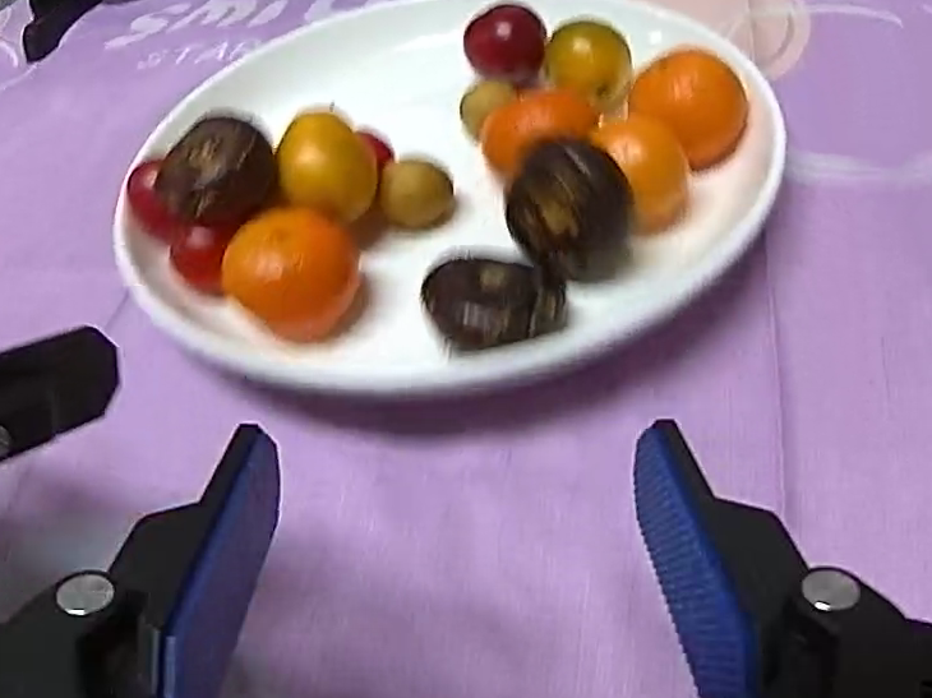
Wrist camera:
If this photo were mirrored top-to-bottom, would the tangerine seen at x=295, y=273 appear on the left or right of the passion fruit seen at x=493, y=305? left
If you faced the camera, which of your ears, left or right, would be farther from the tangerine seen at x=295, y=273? left
